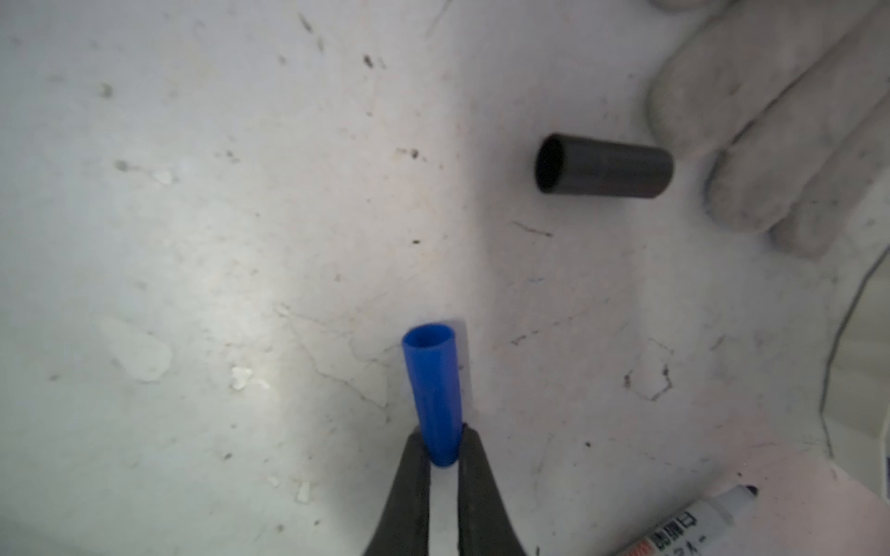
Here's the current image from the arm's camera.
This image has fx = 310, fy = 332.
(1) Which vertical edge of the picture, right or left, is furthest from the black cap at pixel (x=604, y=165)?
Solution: Left
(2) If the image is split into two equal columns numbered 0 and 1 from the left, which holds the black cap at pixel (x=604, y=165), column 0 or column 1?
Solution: Column 1
